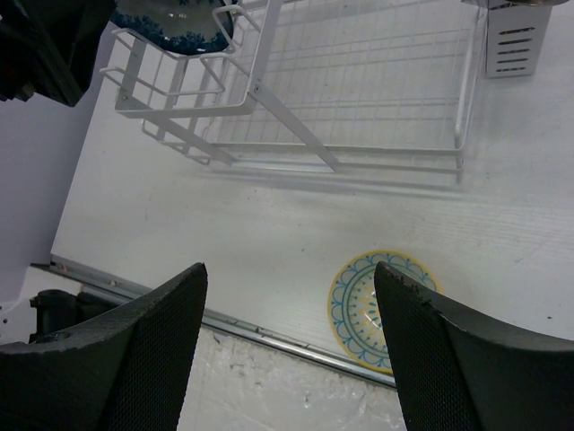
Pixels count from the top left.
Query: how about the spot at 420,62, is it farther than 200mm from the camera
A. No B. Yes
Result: B. Yes
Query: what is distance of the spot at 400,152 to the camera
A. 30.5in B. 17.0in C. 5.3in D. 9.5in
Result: B. 17.0in
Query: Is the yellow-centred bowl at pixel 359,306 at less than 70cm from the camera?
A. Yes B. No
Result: A. Yes
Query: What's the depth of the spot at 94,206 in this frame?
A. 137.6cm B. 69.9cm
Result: B. 69.9cm
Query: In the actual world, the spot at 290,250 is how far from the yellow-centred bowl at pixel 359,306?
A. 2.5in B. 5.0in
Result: B. 5.0in
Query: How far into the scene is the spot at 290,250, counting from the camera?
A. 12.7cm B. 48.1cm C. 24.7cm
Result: B. 48.1cm
